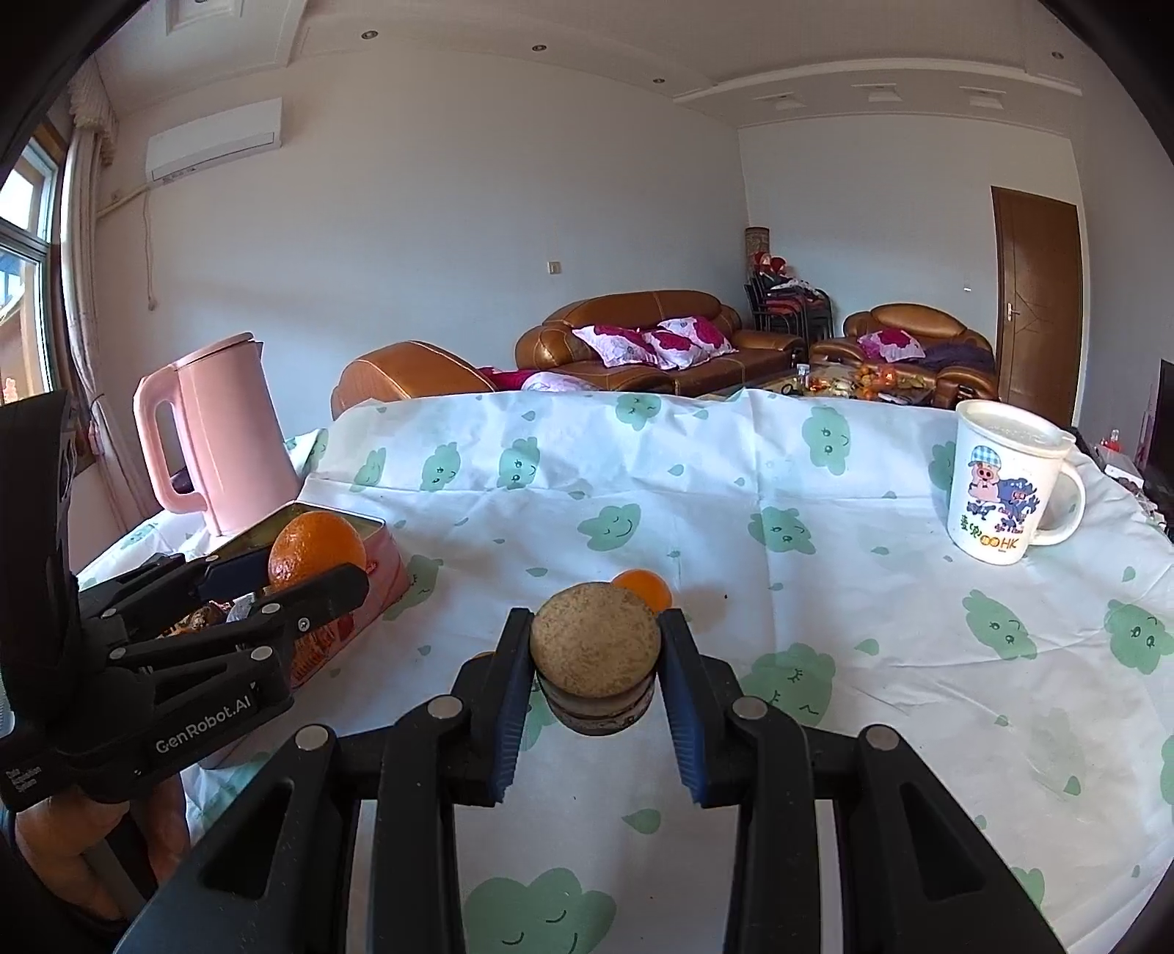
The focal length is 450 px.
If the camera pans left, does the orange @ <315, 541> leave the frame later or earlier than whatever is at the centre right now? Later
With a dark bar growing down from the image's top, would the pink kettle stay uncovered longer than the orange @ <315, 541>? No
Turn this photo 90° to the right: does the orange @ <315, 541> end up below or above the cork-coloured lid? Above
Turn this photo 90° to the right: does the pink kettle end up above or below the cork-coloured lid? Above
If a scanner read this picture from top to bottom, which of the pink kettle or the orange @ <315, 541> would get scanned first? The pink kettle
